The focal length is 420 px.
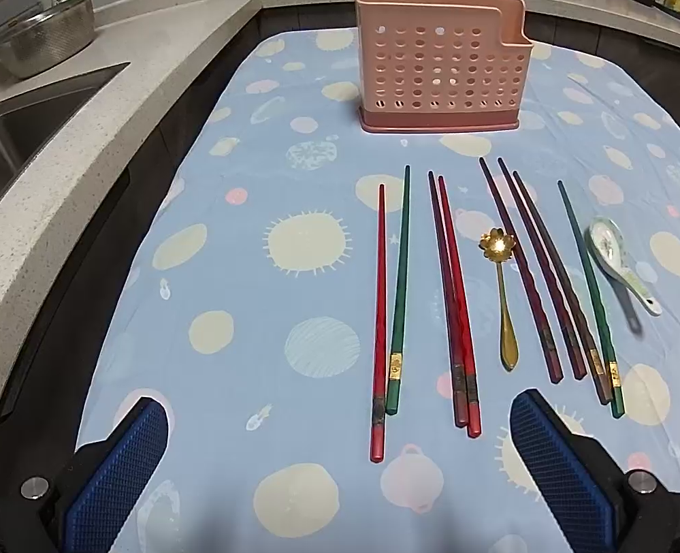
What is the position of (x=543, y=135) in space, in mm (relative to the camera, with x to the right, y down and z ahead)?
(234, -161, 420)

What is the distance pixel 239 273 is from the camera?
315mm

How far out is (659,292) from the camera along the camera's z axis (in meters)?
0.278

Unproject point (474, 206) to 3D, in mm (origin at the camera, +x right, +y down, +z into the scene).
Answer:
(117, -62, 350)

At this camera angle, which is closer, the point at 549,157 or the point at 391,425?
the point at 391,425

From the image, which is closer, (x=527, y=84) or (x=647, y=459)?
(x=647, y=459)

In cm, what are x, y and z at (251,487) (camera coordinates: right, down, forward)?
(-5.0, 11.9, 21.2)

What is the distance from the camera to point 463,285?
0.957ft

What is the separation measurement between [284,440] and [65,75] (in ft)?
2.366

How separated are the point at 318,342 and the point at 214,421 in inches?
3.36

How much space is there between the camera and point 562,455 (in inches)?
3.09

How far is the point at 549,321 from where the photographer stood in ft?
0.893

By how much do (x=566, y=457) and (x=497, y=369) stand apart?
185 millimetres

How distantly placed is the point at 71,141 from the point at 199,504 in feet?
1.274

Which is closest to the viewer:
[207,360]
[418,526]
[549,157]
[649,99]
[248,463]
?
[418,526]

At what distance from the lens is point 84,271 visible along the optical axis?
0.332 m

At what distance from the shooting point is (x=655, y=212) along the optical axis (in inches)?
13.25

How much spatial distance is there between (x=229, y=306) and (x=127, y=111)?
27.8 cm

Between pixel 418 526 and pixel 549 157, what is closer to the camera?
pixel 418 526

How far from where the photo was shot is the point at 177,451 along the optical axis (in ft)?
0.745

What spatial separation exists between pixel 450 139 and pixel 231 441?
0.358m

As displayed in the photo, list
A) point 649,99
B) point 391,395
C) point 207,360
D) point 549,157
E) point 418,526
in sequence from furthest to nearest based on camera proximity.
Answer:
1. point 649,99
2. point 549,157
3. point 207,360
4. point 391,395
5. point 418,526

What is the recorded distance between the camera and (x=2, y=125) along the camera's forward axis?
1.817ft
